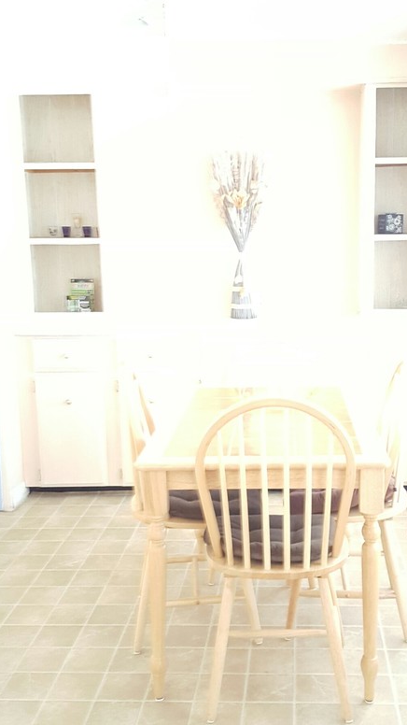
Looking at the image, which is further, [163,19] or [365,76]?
[365,76]

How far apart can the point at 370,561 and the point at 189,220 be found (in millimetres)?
2477

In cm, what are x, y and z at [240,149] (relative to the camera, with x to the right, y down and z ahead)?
(20, -115, 414)

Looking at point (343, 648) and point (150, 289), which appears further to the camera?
point (150, 289)

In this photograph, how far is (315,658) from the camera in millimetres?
2555

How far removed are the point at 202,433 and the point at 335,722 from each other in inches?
38.7

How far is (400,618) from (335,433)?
0.97 meters

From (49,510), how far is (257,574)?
6.85 feet

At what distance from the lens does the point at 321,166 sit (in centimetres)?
413

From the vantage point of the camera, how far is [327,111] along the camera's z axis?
13.4 ft

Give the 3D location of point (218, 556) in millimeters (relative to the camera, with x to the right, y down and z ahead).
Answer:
(47, 580, 2279)

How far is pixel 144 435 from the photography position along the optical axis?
2.72m

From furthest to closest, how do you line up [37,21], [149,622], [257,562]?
[37,21] > [149,622] > [257,562]

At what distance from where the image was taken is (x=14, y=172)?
13.7 feet

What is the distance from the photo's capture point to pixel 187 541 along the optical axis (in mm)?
3576

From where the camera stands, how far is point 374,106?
12.9ft

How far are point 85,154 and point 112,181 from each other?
0.98ft

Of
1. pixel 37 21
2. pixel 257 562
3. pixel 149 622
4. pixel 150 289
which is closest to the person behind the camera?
pixel 257 562

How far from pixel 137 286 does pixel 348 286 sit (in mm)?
1176

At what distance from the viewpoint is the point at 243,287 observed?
162 inches

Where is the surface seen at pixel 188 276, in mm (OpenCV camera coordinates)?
(-85, -482, 4271)

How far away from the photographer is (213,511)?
2231 mm

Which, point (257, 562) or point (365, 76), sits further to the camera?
point (365, 76)
